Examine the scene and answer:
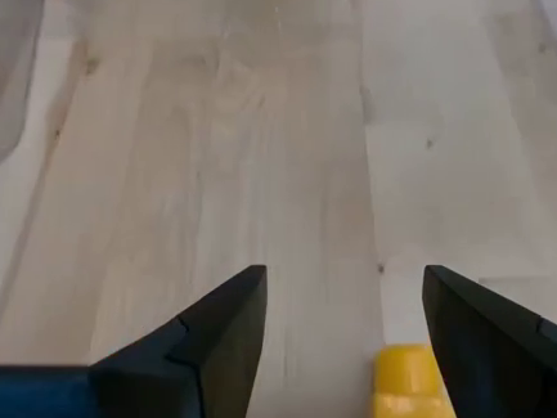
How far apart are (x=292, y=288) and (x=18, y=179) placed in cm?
17.6

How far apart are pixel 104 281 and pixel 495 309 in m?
0.194

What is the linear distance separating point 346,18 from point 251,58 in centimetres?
7.7

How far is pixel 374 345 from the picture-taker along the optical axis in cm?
19.1

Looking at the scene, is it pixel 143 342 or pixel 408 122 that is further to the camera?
pixel 408 122

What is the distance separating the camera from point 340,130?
25.1 centimetres

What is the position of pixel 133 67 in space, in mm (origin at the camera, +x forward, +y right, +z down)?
(290, -99, -97)

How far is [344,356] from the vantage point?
190mm

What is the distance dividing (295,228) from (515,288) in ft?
0.377

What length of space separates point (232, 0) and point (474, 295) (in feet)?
0.990

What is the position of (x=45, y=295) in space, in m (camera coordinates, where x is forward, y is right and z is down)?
(0.218, -0.118, 0.044)

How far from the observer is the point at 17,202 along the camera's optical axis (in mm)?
246

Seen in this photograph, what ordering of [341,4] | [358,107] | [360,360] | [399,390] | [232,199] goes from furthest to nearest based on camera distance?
[341,4] > [358,107] > [232,199] > [360,360] > [399,390]

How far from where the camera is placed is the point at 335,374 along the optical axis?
18.7cm

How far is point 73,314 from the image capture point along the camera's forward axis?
21.2 centimetres

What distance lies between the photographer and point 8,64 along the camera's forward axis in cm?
30.1

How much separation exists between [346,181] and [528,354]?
17.7 centimetres

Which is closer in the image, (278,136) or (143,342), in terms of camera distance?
(143,342)

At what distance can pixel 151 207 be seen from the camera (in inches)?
9.33

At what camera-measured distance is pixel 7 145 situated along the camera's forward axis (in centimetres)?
26.6

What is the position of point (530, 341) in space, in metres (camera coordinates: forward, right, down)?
(0.063, 0.040, 0.021)

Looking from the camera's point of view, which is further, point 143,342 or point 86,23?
point 86,23

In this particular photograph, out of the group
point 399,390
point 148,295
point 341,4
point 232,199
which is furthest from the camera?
point 341,4
